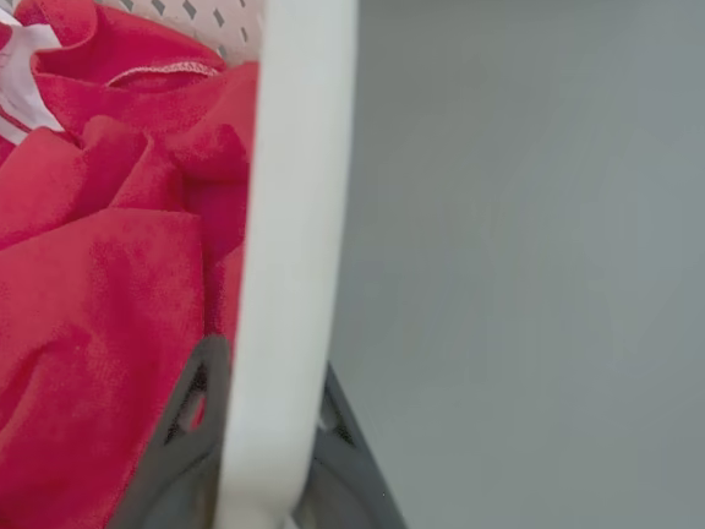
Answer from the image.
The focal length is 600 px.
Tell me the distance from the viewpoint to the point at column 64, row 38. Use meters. about 0.164 m
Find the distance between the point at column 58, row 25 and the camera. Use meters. about 0.164 m
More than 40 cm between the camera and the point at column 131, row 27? no
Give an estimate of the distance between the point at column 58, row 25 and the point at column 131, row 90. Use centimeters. about 2.8 cm
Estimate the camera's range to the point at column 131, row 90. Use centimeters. about 16.7 cm
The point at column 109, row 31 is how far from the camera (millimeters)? about 166 mm
